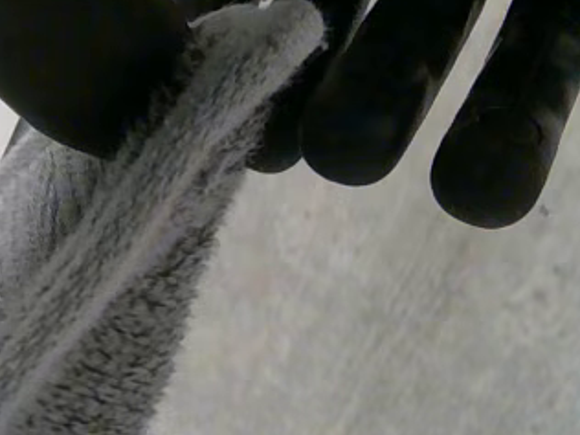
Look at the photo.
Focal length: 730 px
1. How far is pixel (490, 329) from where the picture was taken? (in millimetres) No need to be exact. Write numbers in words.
Six hundred ninety-three millimetres
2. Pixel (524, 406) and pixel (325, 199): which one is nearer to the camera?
Pixel (524, 406)
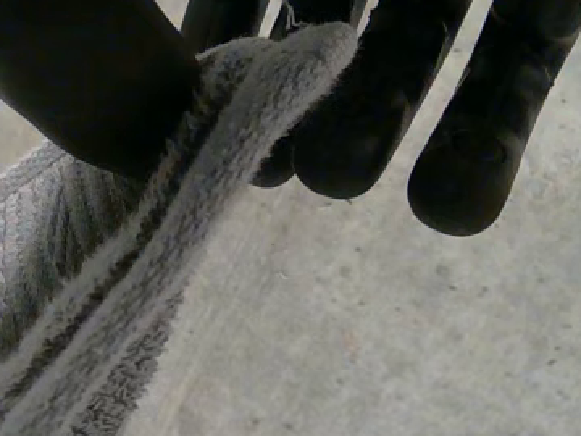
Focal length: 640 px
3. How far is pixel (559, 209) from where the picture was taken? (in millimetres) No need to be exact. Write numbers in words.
Six hundred sixty-six millimetres
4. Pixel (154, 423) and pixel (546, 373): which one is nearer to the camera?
Pixel (546, 373)
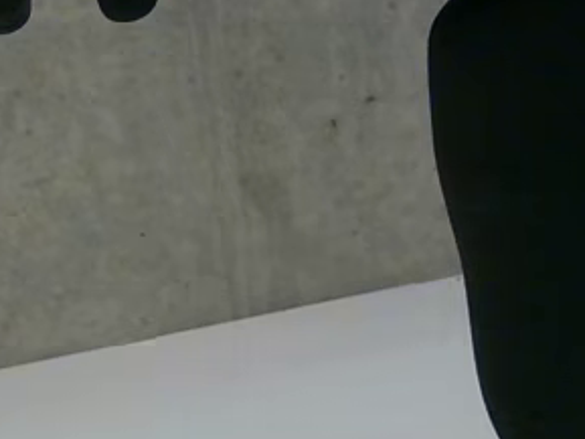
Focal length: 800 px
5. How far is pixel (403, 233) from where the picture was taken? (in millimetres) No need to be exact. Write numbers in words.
Seven hundred thirty-nine millimetres
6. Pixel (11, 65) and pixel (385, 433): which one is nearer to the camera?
Pixel (385, 433)
